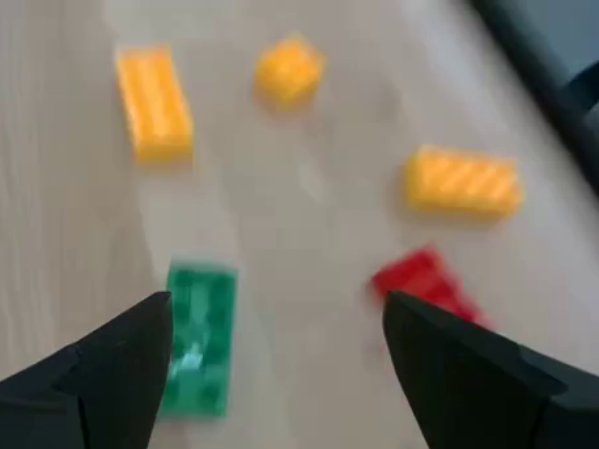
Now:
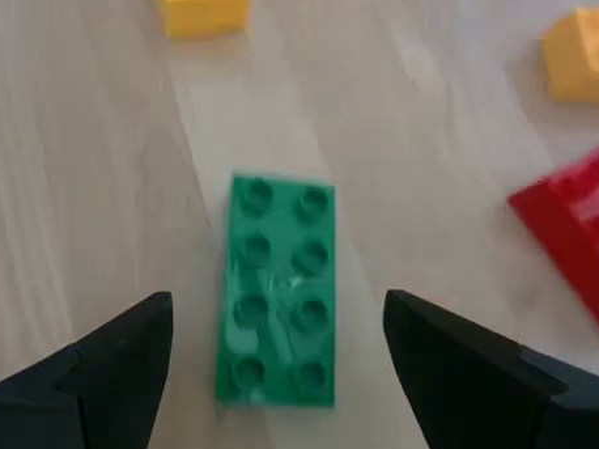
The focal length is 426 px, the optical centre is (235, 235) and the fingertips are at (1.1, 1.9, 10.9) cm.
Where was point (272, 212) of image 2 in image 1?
[192, 291]
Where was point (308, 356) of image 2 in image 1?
[208, 382]
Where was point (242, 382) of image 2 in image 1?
[165, 396]
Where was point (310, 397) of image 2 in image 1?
[210, 409]
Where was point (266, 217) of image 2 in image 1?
[188, 294]
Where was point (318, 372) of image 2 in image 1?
[215, 393]
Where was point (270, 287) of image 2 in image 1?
[188, 338]
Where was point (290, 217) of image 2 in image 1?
[205, 295]
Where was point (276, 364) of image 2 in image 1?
[188, 386]
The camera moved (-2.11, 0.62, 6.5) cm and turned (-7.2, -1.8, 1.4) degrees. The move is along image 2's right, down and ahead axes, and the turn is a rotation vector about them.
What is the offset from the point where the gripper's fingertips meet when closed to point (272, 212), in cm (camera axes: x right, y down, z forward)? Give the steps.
In image 1: (192, 291)
Lens distortion: small
Without the rotation = (192, 291) rotated by (7.2, 1.8, -1.4) degrees = (207, 238)
Shift in x = 207 − 272 = -65 px
Pixels from centre = 207 − 235 = -28 px
Depth = (focal length × move right − pixels from centre × move ahead) / shift = (426 × (-2.11) − (-28) × 6.5) / (-65) = (-898.86 − (-182)) / (-65) = -716.86 / (-65) = 11.0 cm
Right of the camera = (x − centre x) × depth / focal length = (272 − 235) × 11.0 / 426 = 1.0 cm
Down from the camera = (y − centre y) × depth / focal length = (212 − 235) × 11.0 / 426 = -0.6 cm
From the fingertips = (right, down, depth) − fingertips = (1.0, -0.6, 11.0) − (1.1, 1.9, 10.9) = (-0.1, -2.5, 0.1) cm
Is that point where the fingertips would close? no
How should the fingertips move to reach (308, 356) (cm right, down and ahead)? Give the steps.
In image 1: (208, 382)
Lens distortion: small
Without the rotation = (208, 382) rotated by (7.2, 1.8, -1.4) degrees = (225, 325)
Shift in x = 225 − 308 = -83 px
Pixels from centre = 225 − 235 = -10 px
Depth = (focal length × move right − pixels from centre × move ahead) / shift = (426 × (-2.11) − (-10) × 6.5) / (-83) = (-898.86 − (-65)) / (-83) = -833.86 / (-83) = 10.0 cm
Right of the camera = (x − centre x) × depth / focal length = (308 − 235) × 10.0 / 426 = 1.7 cm
Down from the camera = (y − centre y) × depth / focal length = (356 − 235) × 10.0 / 426 = 2.8 cm
From the fingertips = (right, down, depth) − fingertips = (1.7, 2.8, 10.0) − (1.1, 1.9, 10.9) = (0.6, 0.9, -0.9) cm
Is that point where the fingertips would close? yes
